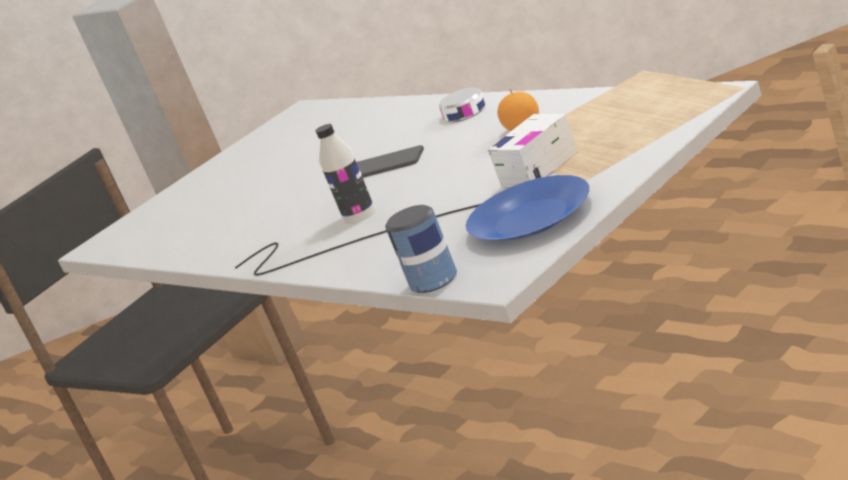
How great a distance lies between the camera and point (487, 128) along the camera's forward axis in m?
2.61

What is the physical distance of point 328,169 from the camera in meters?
2.39

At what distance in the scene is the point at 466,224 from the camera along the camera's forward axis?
219.1 cm

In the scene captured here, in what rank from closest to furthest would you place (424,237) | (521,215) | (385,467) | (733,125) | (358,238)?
1. (424,237)
2. (521,215)
3. (358,238)
4. (385,467)
5. (733,125)

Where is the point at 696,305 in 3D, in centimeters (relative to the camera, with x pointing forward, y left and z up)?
(357.1, -67.6, -16.2)

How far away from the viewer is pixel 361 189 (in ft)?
7.90

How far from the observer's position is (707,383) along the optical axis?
3242 millimetres

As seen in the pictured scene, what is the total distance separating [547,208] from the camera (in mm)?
2184

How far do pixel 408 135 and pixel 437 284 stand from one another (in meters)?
0.71

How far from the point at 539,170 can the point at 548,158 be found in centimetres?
2.8

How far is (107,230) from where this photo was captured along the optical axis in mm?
2862

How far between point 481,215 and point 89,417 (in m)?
2.36

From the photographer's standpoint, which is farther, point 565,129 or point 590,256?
point 590,256

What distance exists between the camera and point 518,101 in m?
2.49

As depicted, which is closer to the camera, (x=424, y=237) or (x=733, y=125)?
(x=424, y=237)

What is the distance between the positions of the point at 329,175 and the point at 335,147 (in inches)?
1.93

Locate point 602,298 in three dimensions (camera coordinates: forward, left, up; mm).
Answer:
(3778, -468, -153)
